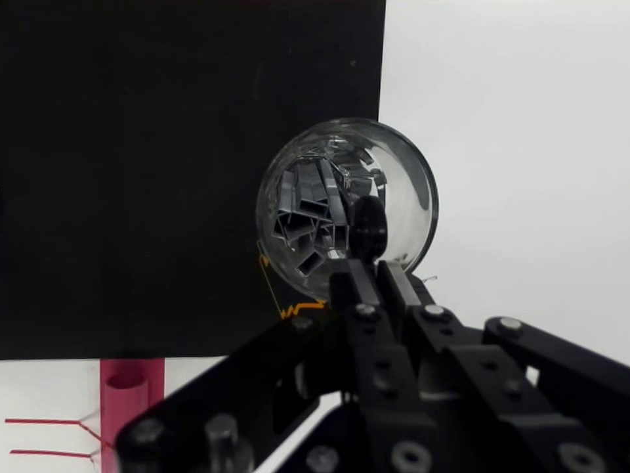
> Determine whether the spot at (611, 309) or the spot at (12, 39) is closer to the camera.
The spot at (12, 39).
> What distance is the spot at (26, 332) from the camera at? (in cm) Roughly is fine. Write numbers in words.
Thirty-two centimetres.
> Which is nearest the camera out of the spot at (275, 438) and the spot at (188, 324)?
The spot at (275, 438).
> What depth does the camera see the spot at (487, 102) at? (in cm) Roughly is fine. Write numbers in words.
Thirty-four centimetres.
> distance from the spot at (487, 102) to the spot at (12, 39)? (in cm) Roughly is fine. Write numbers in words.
Thirty-one centimetres.
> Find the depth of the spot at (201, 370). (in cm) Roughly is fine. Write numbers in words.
Thirty-five centimetres.
